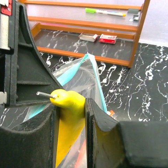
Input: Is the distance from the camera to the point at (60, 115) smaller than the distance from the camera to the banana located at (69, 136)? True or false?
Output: true
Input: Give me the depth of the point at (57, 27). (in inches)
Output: approx. 27.2 in
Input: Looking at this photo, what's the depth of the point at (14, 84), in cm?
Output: approx. 12.4 cm
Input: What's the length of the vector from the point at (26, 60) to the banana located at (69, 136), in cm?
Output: approx. 9.1 cm
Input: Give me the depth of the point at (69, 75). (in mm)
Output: approx. 179 mm
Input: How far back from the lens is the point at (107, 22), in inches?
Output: approx. 17.0 in
